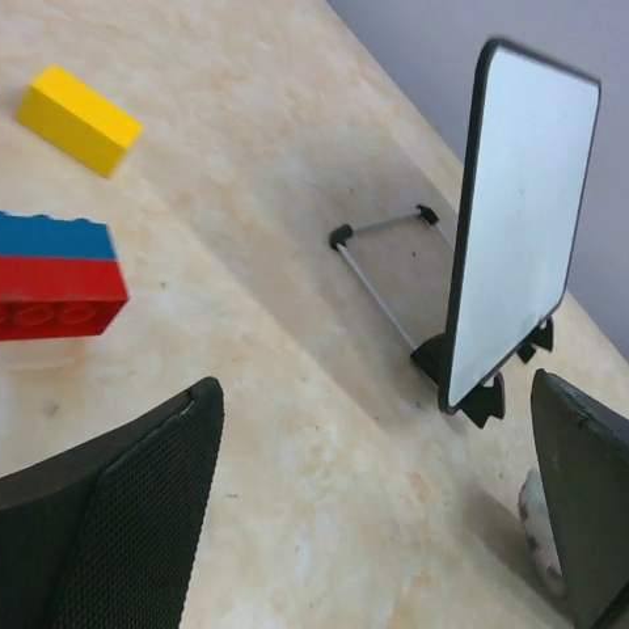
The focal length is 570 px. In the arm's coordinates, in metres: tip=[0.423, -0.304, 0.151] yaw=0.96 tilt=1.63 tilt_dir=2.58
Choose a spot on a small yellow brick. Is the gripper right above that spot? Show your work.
Small yellow brick: pixel (64, 112)
Going straight down, the gripper lands at: (171, 547)
Error right in the picture ≈ -0.117 m
Error up in the picture ≈ 0.171 m
Picture right, in the arm's axes = (cos(yaw), sin(yaw)) = (cos(0.96), sin(0.96)) = (0.574, 0.819)
Picture up, in the arm's axes = (-sin(yaw), cos(yaw)) = (-0.819, 0.574)
Move = error right × picture right + error up × picture up = -0.117 × (0.574, 0.819) + 0.171 × (-0.819, 0.574) = (-0.207, 0.002) m
Goal = tip + move = (0.423, -0.304) + (-0.207, 0.002) = (0.216, -0.302) m
Length of the move = √((-0.207)² + 0.002²) = 0.207 m
Lined up (within 0.02 m)? 0.207 ≥ 0.02, so no
